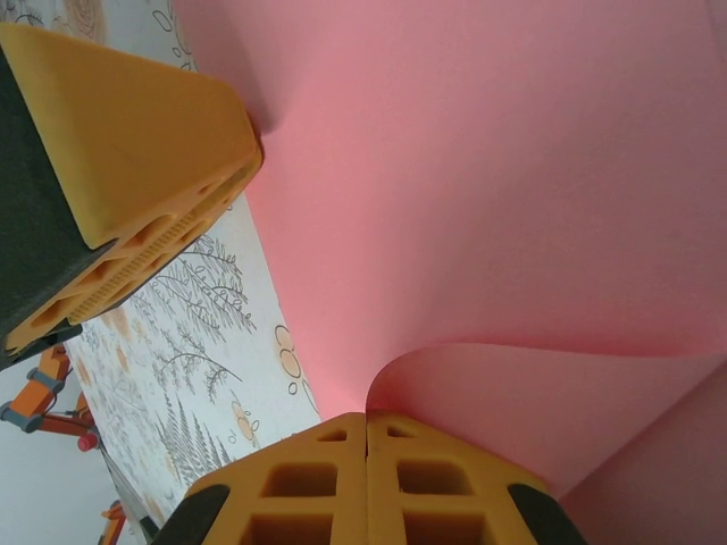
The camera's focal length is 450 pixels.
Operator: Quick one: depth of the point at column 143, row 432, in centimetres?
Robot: 34.1 cm
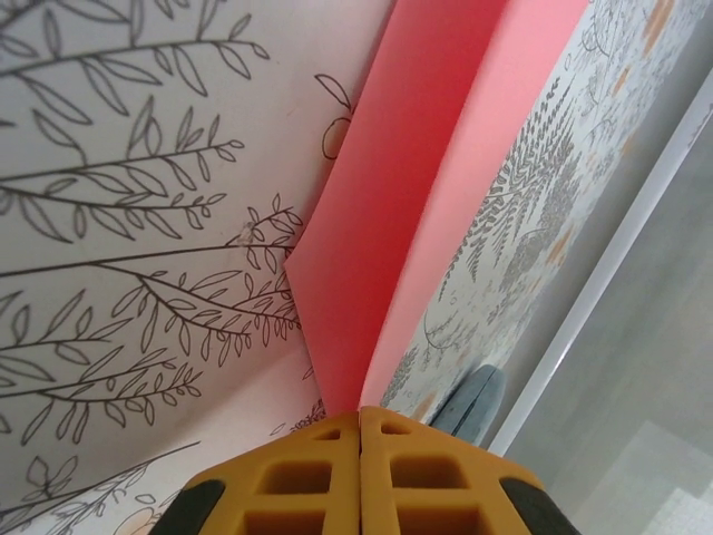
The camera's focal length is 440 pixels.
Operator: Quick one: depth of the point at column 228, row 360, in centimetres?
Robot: 8.8 cm
